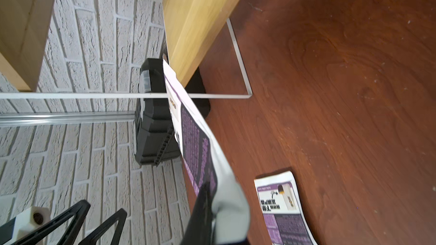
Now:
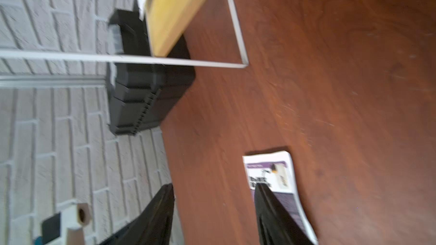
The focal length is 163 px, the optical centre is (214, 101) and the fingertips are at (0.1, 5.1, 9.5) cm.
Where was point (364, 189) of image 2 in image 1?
[363, 205]
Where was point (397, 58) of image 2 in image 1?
[364, 83]
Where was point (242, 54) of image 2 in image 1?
[247, 86]
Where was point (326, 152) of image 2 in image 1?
[324, 169]
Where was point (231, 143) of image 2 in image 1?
[243, 168]
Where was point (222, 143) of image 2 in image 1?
[235, 168]
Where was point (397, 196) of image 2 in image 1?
[391, 209]
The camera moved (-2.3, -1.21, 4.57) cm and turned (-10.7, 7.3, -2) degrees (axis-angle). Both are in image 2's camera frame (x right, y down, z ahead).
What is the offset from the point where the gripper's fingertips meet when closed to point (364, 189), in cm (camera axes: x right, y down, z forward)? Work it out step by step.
Match in image 1: (363, 205)
Lens distortion: small
With the camera's turn undone = (363, 205) rotated by (10.7, -7.3, 2) degrees = (316, 163)
Shift in x = 316 - 364 = -48 px
Pixels from centre = 316 - 214 = 102 px
Depth = (focal length * move right - pixels from centre * move ahead) / shift = (163 * (-2.3) - 102 * 4.57) / (-48) = (-374.9 - 466.14) / (-48) = -841.04 / (-48) = 17.5 cm
Right of the camera: about 16.2 cm
Down from the camera: about 8.9 cm
From the fingertips = (right, down, depth) - fingertips = (16.2, 8.9, 17.5) - (0.1, 5.1, 9.5) = (16.1, 3.8, 8.0) cm
Between the fingers? no
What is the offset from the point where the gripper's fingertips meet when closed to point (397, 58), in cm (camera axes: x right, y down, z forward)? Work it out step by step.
Match in image 1: (364, 83)
Lens distortion: small
With the camera's turn undone = (364, 83) rotated by (10.7, -7.3, 2) degrees = (335, 59)
Shift in x = 335 - 397 = -62 px
Pixels from centre = 335 - 214 = 121 px
Depth = (focal length * move right - pixels from centre * move ahead) / shift = (163 * (-2.3) - 121 * 4.57) / (-62) = (-374.9 - 552.97) / (-62) = -927.87 / (-62) = 15.0 cm
Right of the camera: about 16.9 cm
Down from the camera: about -3.7 cm
From the fingertips = (right, down, depth) - fingertips = (16.9, -3.7, 15.0) - (0.1, 5.1, 9.5) = (16.8, -8.8, 5.5) cm
Between the fingers? no
